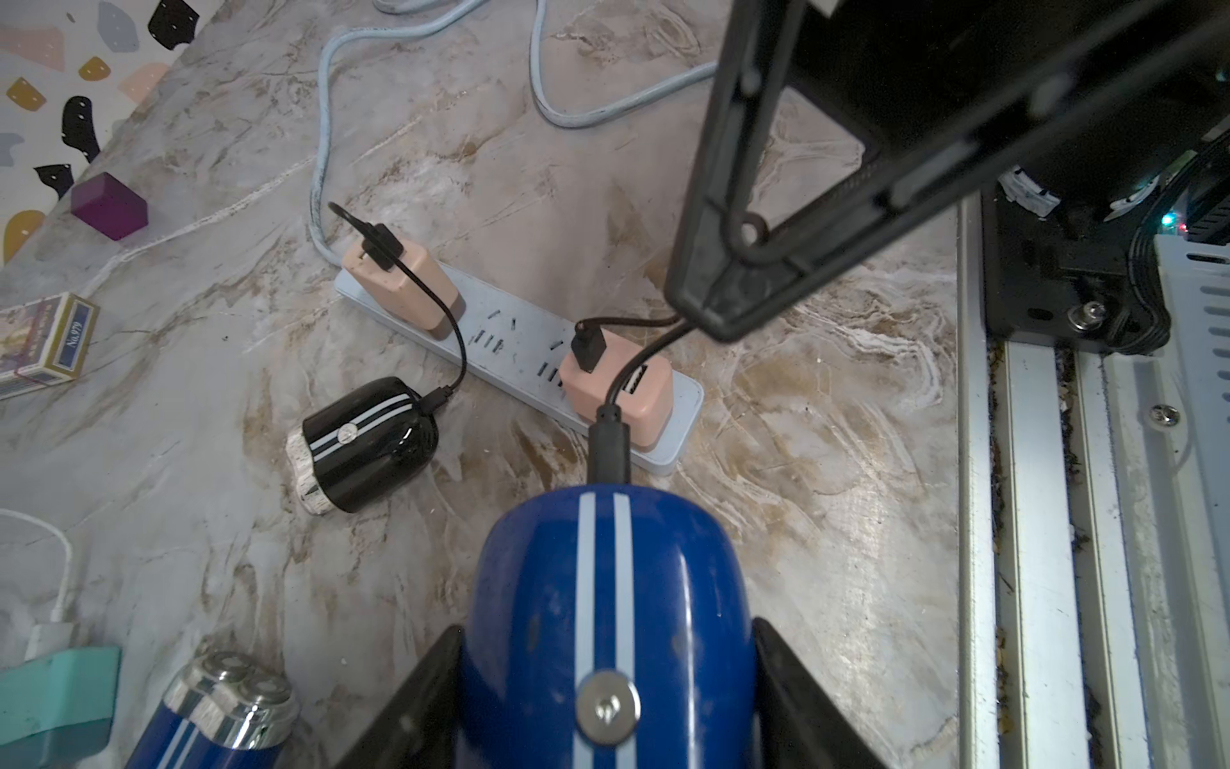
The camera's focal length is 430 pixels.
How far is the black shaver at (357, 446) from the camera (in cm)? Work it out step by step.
Real size ≈ 5.1 cm
Edge pixels: (332, 403), (385, 491)
Apparent size = √((385 - 332)² + (491 - 403)²) = 103 px
Depth = focal length × real size / apparent size = 430 × 5.1 / 103 = 21.3 cm
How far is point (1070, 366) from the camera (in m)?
0.219
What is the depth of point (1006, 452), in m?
0.206
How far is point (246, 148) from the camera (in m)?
0.365
